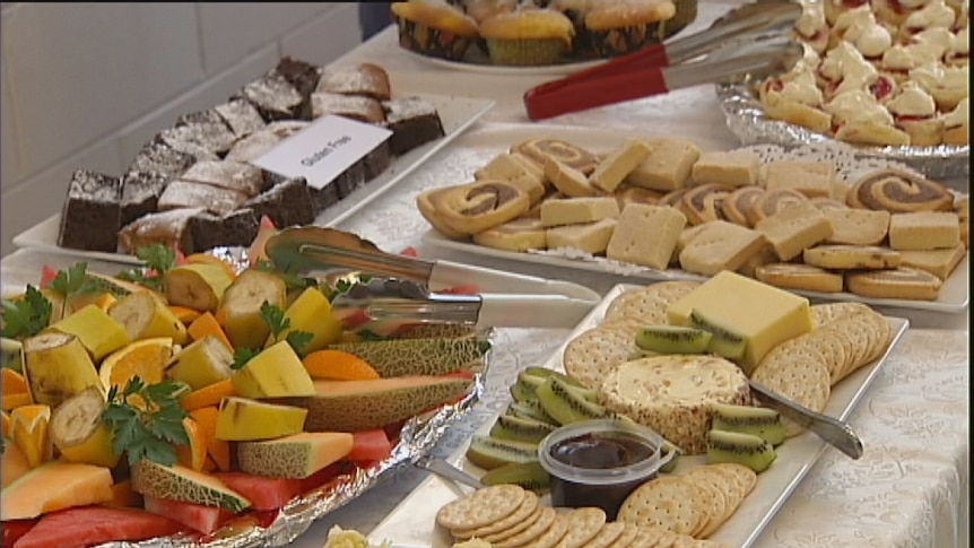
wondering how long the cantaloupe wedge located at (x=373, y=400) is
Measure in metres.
0.14 m.
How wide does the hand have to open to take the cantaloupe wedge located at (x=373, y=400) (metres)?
0.03 m.
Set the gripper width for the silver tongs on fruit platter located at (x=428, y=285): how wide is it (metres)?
0.05 m.
